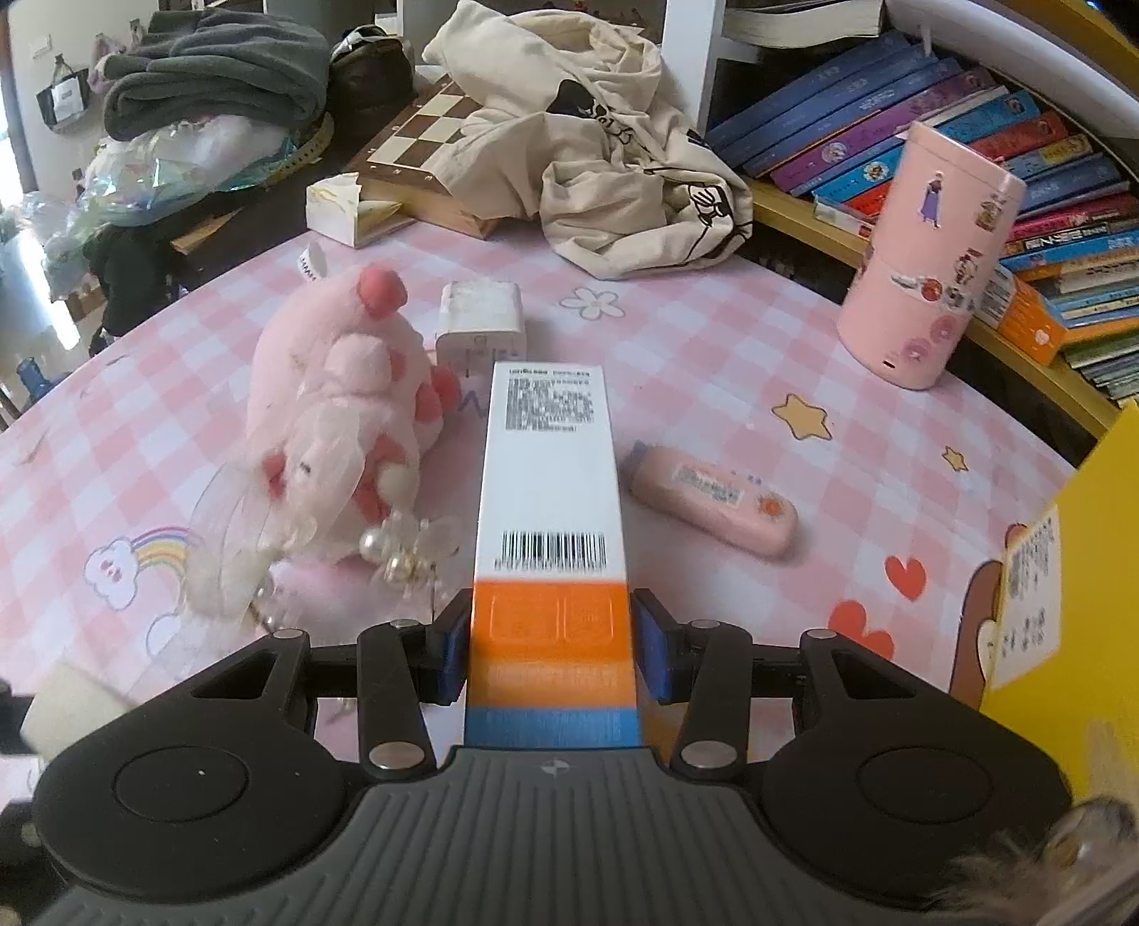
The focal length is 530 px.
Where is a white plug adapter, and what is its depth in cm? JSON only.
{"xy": [481, 321], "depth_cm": 25.0}
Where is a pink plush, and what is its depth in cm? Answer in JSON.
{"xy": [335, 414], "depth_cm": 16.0}
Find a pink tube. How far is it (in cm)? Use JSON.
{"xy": [712, 503], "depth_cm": 20.0}
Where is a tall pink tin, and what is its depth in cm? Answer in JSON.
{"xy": [926, 264], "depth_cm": 23.2}
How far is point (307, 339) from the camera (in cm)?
16.9
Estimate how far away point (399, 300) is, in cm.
17.9
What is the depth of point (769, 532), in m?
0.192
